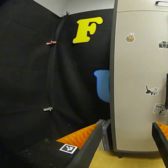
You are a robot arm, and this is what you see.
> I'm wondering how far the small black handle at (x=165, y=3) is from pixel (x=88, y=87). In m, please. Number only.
0.890
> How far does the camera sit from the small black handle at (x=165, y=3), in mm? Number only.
227
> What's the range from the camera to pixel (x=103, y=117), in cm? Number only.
88.6
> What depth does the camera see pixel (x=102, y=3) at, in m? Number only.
0.815
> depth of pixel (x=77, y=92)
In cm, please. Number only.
95.5
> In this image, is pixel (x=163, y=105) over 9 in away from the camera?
Yes.
